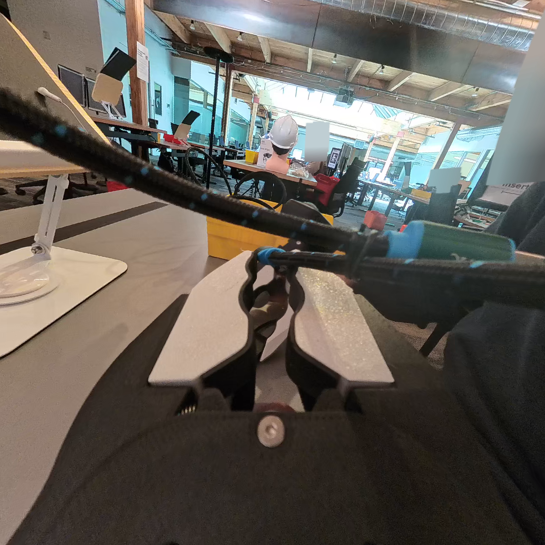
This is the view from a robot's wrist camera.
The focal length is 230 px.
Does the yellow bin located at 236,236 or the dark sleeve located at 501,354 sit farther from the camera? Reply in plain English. That would be the yellow bin.
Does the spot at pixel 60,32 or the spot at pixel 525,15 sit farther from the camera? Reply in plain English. That would be the spot at pixel 60,32.
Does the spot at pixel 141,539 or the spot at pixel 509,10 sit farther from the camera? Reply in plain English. That would be the spot at pixel 509,10.
